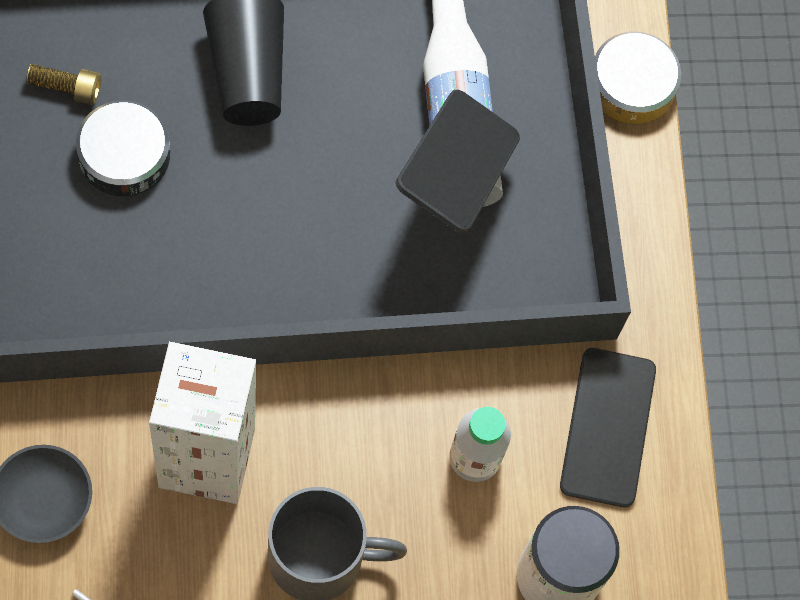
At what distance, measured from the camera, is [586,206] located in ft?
6.436

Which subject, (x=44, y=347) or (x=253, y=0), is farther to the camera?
(x=253, y=0)

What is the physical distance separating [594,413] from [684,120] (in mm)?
1161

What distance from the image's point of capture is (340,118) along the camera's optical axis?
197.5 centimetres

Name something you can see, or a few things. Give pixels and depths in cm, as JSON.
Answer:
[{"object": "bolt", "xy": [67, 82], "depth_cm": 194.5}, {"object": "can", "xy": [636, 77], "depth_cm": 197.6}]

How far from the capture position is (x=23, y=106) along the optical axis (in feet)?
6.419

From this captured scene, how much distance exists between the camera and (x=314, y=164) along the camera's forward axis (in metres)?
1.957

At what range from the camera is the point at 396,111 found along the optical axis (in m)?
1.982

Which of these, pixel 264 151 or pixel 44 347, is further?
pixel 264 151

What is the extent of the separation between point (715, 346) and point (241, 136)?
1085 millimetres

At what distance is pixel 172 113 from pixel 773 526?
3.854ft

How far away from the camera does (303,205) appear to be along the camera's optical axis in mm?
1942

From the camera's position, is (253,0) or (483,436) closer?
(483,436)

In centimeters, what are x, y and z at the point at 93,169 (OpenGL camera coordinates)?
(-27.9, 11.9, -190.2)

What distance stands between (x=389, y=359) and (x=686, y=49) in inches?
49.42

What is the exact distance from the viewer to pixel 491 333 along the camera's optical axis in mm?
1870

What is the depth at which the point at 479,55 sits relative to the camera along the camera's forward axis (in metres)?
1.950

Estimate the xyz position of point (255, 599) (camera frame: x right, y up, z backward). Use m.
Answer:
(-0.125, -0.260, -1.816)
